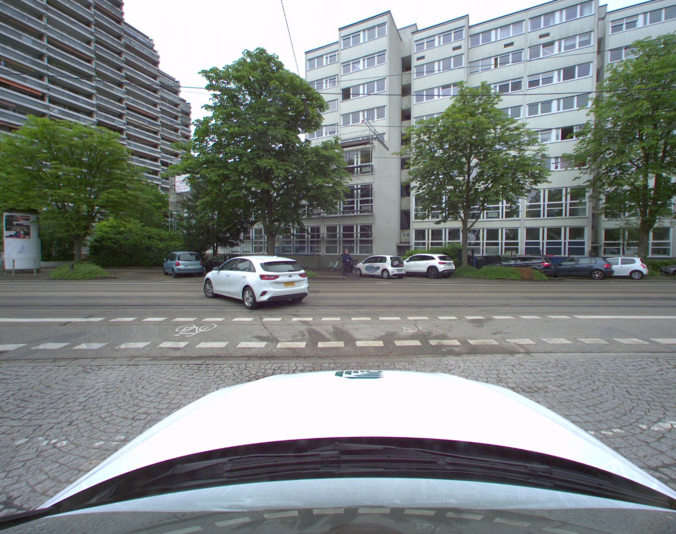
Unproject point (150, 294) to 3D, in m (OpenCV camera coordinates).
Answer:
(-6.88, 0.99, 11.21)

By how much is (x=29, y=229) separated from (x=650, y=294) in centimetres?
3361

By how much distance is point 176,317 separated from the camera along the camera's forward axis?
7.55m

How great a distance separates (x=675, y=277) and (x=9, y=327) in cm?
3146

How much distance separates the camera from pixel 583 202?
23360 millimetres

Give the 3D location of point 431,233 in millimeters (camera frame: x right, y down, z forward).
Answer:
(10185, -3605, 30993)

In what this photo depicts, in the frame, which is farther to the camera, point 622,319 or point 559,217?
point 559,217

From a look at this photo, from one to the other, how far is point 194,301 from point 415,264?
13800 mm

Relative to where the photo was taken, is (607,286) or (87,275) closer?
(607,286)

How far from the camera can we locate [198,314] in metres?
7.86

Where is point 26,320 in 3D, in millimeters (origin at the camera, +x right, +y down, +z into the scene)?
(-7431, 1249, 7485)

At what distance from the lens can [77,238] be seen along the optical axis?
69.1 ft

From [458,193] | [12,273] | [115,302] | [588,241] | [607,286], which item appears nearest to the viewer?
[115,302]

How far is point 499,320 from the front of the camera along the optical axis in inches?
264

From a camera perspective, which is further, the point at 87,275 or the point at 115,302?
the point at 87,275

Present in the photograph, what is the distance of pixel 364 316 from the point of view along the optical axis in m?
7.43

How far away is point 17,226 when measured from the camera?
19.8m

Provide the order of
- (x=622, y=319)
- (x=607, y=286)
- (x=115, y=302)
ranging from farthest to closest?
(x=607, y=286) > (x=115, y=302) > (x=622, y=319)

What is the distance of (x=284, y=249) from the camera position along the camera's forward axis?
29.3 meters

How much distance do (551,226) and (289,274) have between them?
2949 centimetres

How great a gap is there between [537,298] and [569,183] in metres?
24.0

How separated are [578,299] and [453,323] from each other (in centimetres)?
638

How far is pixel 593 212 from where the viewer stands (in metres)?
25.4
